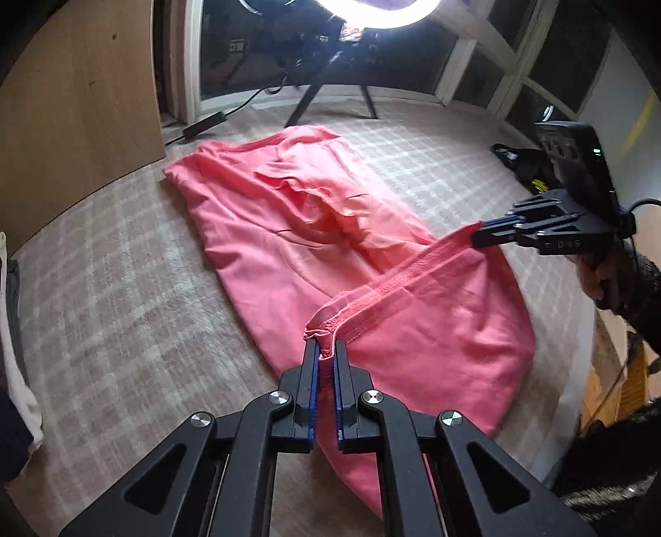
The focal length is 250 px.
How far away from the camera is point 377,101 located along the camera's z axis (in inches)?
20.90

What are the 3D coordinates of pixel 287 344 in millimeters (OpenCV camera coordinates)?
(-27, 45, 169)

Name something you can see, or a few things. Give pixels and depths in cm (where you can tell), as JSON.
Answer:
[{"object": "plaid cover", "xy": [103, 310]}, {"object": "wooden panel", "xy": [79, 103]}, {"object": "pink T-shirt", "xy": [289, 231], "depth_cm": 22.1}, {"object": "stitched hem", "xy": [405, 281]}, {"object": "tripod leg", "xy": [306, 99], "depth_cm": 34.2}]

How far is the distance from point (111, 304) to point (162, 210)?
11.9 cm

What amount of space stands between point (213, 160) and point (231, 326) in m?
0.19

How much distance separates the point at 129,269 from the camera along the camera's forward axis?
18.8cm

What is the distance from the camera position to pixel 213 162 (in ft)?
0.80

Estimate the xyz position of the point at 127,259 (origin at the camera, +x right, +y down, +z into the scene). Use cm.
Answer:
(-19.6, -1.9, 19.3)

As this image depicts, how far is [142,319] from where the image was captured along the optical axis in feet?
0.55

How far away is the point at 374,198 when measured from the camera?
0.868ft

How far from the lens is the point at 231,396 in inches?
6.08

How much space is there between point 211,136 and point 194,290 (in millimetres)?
264

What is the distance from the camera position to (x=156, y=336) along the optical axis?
0.542 ft

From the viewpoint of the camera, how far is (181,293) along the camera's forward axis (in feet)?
0.62

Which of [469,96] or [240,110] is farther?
[469,96]

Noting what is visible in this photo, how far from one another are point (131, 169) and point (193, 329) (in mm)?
263

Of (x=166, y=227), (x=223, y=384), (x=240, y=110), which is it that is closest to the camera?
(x=223, y=384)

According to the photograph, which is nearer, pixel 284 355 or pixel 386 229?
pixel 284 355
